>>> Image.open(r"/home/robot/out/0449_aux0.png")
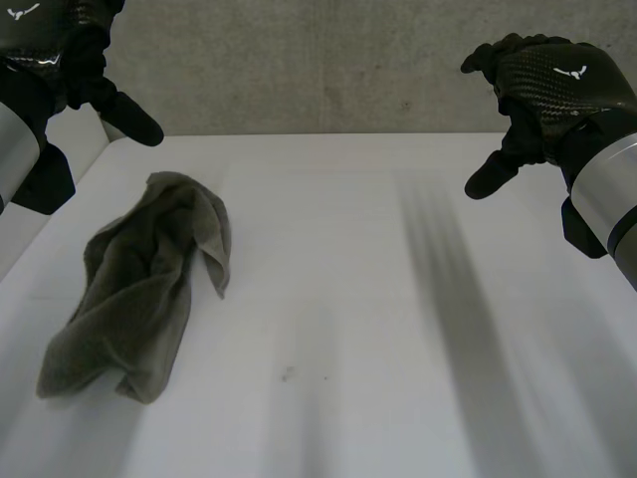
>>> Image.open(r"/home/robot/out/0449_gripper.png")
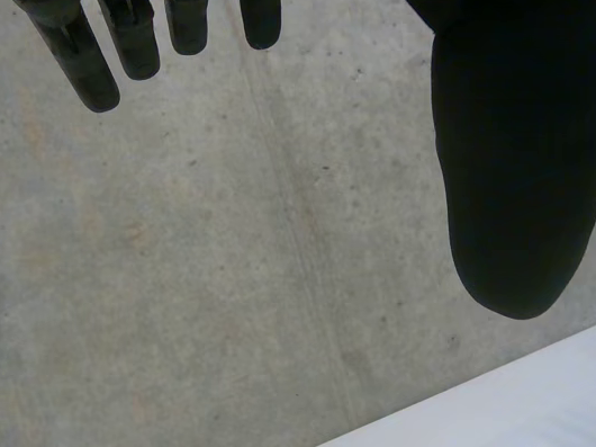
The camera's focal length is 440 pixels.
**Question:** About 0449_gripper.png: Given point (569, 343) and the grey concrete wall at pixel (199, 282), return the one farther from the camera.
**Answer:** point (569, 343)

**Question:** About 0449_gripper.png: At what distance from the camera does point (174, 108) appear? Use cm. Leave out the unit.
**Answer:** 68.5

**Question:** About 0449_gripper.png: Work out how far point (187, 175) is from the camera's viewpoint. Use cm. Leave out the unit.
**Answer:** 68.4

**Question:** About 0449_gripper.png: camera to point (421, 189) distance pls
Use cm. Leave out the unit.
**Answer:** 78.8

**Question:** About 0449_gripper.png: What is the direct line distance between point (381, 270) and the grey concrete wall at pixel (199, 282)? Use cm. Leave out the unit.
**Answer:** 30.6

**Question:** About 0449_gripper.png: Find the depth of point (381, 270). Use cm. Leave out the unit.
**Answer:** 76.0

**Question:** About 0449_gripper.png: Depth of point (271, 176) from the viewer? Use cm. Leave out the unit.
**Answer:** 71.9

